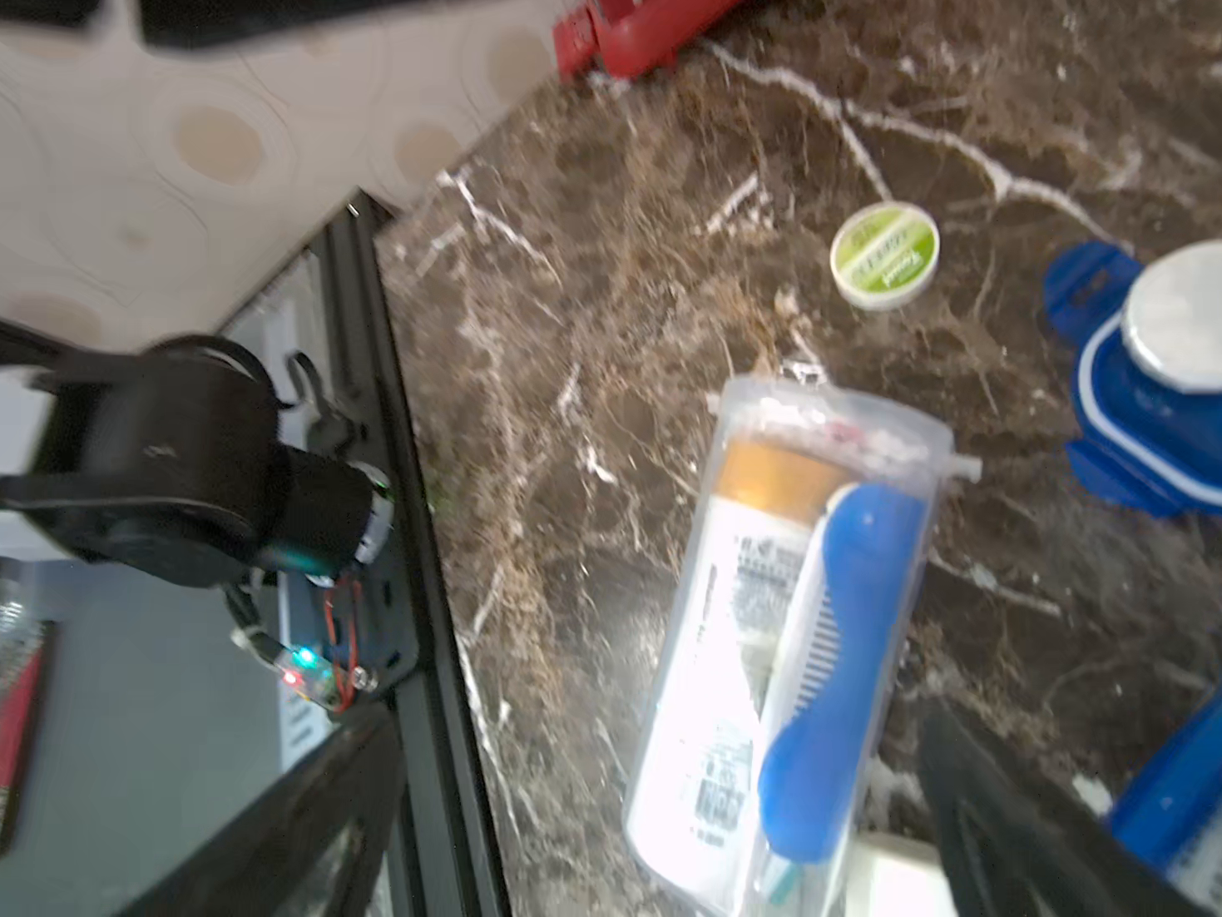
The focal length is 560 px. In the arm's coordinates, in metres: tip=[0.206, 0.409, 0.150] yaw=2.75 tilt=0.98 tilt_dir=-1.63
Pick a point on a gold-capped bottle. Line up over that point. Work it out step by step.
Gold-capped bottle: at (726, 636)
Going straight down, the gripper lands at: (774, 721)
Error right in the picture ≈ -0.012 m
Error up in the picture ≈ 0.020 m
Picture right, in the arm's axes = (cos(yaw), sin(yaw)) = (cos(2.75), sin(2.75)) = (-0.924, 0.382)
Picture up, in the arm's axes = (-sin(yaw), cos(yaw)) = (-0.382, -0.924)
Move = error right * picture right + error up * picture up = -0.012 * (-0.924, 0.382) + 0.020 * (-0.382, -0.924) = (0.003, -0.023) m
Target = tip + move = (0.206, 0.409) + (0.003, -0.023) = (0.209, 0.386) m
Length of the move = sqrt(0.003^2 + (-0.023)^2) = 0.023 m
Lined up already (within 0.02 m)? 0.023 >= 0.02, so no
